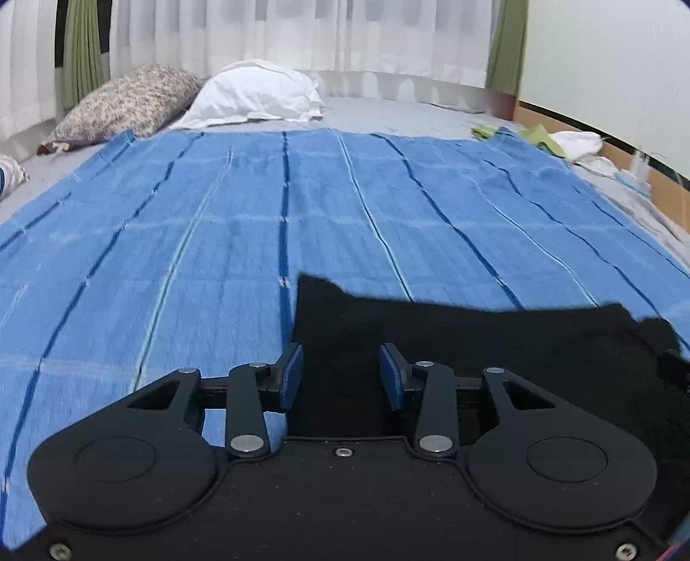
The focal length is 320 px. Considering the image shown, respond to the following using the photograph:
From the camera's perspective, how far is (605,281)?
29.0 centimetres

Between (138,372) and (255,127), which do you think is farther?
(255,127)

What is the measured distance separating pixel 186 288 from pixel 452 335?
0.210 m

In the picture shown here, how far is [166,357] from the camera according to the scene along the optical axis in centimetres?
18.9

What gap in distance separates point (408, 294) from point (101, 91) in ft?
3.895

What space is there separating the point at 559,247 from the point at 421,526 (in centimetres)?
41.5

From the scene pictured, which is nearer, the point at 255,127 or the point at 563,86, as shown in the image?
the point at 255,127

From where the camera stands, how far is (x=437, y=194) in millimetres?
444

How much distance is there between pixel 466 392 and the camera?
0.090 metres

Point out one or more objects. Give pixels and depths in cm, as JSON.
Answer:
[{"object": "blue blanket", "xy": [214, 242], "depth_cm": 30.6}, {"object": "black pants", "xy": [496, 345], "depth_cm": 19.7}]

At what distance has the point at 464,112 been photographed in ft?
4.712

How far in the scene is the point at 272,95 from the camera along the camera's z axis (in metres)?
0.864

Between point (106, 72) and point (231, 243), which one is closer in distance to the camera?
point (231, 243)

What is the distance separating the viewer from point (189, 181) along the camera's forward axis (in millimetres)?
430

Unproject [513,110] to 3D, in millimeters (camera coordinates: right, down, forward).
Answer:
(884, -839, 1363)

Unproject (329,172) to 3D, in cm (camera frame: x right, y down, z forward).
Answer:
(-2.2, -14.7, 46.5)

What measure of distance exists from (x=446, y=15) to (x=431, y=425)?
1.761 metres

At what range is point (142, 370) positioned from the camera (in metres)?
0.178
